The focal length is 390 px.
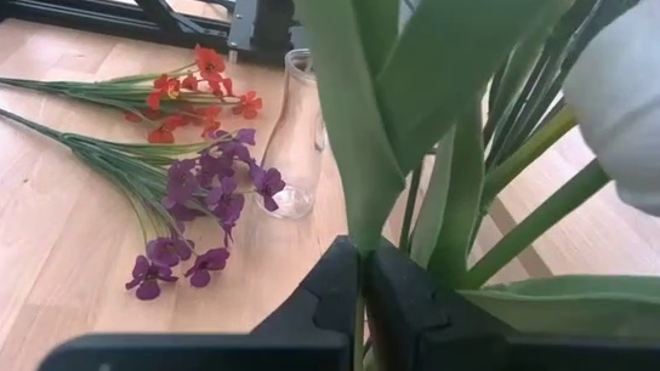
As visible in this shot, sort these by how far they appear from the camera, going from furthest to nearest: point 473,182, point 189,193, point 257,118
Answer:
1. point 257,118
2. point 189,193
3. point 473,182

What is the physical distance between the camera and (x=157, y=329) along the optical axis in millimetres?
259

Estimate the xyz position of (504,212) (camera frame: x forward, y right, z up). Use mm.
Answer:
(216, 94, -15)

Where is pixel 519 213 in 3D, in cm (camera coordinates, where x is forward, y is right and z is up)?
(21.4, 10.2, -1.5)

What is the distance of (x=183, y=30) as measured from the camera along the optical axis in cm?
54.0

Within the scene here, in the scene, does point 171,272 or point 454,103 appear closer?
point 454,103

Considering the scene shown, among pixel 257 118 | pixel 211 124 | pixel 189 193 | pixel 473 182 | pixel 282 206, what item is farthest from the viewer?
pixel 257 118

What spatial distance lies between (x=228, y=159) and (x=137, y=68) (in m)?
0.240

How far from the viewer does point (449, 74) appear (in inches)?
3.28

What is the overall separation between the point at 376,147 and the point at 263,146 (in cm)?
35.2

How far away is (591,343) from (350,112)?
0.229 feet

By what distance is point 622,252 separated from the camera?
0.212 m

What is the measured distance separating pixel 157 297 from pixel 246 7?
0.517 meters

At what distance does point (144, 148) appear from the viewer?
34.9 centimetres

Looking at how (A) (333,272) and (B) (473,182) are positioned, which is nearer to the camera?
(A) (333,272)

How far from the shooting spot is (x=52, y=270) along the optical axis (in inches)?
10.60

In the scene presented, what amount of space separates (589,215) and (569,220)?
0.063 ft

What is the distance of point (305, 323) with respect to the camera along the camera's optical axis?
6.1 centimetres

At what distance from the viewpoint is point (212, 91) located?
1.426 feet

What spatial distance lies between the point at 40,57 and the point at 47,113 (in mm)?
116

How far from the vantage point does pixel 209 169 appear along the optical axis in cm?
33.1

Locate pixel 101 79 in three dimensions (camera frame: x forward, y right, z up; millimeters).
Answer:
(450, -269, 125)

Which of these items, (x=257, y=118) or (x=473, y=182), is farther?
(x=257, y=118)
